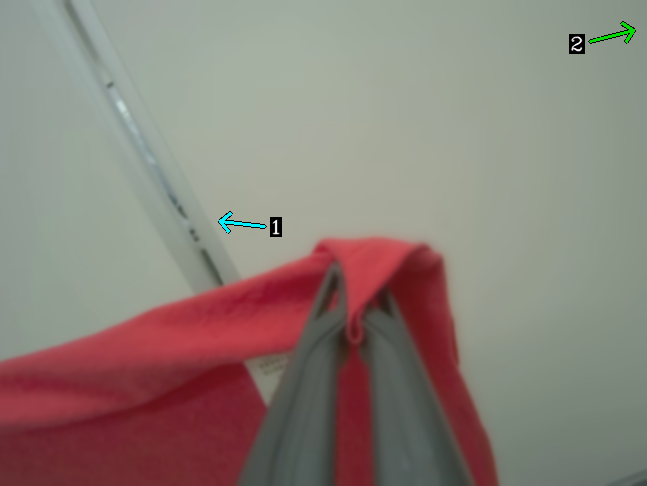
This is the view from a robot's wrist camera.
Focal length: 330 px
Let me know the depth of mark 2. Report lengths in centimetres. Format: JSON {"value_cm": 40.7}
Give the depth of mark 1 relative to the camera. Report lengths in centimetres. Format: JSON {"value_cm": 53.0}
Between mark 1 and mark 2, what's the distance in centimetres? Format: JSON {"value_cm": 64.8}
